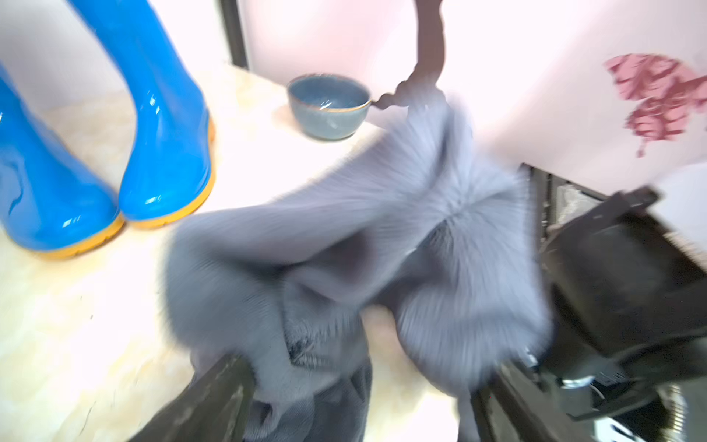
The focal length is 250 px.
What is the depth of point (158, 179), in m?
0.268
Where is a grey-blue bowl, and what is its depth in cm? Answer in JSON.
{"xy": [330, 100], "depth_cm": 47.7}
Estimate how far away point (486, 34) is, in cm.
38.4
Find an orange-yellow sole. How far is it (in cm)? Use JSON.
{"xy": [160, 221], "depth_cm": 27.0}
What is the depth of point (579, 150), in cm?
39.7
